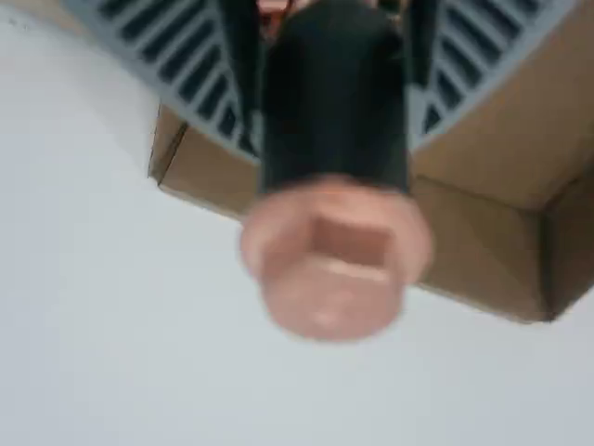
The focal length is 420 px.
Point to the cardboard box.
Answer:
(483, 252)

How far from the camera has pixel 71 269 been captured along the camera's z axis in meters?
0.35

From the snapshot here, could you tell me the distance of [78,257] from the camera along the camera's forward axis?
13.69 inches

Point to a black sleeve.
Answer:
(334,122)

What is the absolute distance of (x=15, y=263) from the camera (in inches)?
13.48

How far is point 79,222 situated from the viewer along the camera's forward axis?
0.34 meters
